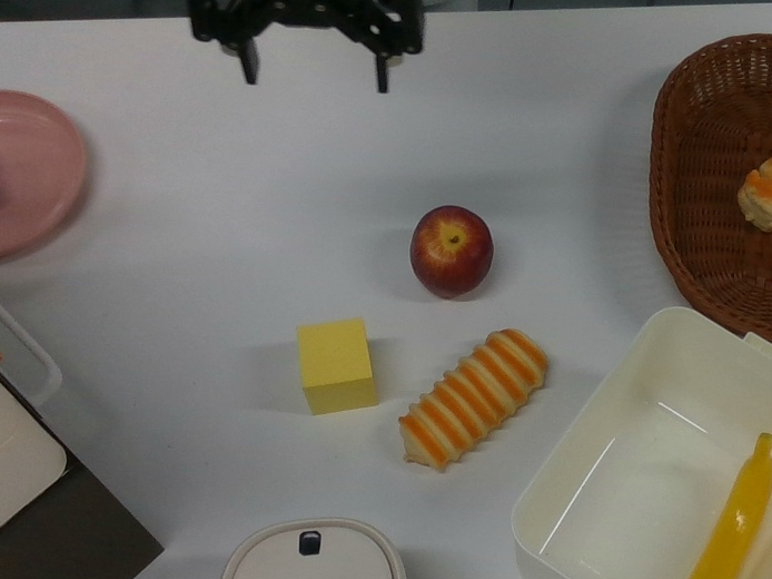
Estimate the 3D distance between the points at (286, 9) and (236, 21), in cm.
5.9
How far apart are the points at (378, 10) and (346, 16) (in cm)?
3.5
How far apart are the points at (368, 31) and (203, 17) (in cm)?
10.6
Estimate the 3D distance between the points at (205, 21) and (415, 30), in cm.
13.5
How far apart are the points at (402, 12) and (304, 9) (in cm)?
6.2
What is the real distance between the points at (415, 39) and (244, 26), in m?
0.109
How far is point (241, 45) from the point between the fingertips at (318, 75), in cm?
6.2
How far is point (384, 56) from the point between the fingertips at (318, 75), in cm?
6.5
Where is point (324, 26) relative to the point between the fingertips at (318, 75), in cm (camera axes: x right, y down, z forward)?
1.4, -1.2, -6.3
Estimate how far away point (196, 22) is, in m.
0.640
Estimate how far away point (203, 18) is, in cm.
63.5
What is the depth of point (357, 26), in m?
0.631
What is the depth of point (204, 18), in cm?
63.5
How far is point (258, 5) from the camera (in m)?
0.624
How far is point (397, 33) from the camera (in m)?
0.654
